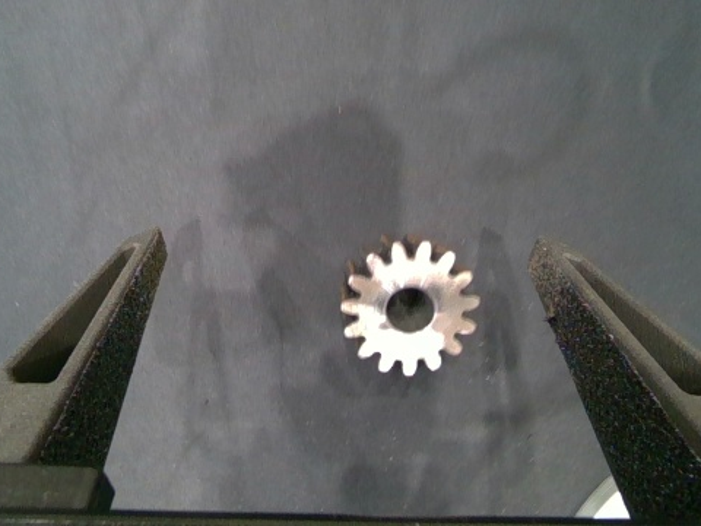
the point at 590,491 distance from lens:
19 cm
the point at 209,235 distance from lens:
16 cm
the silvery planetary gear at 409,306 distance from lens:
15 cm
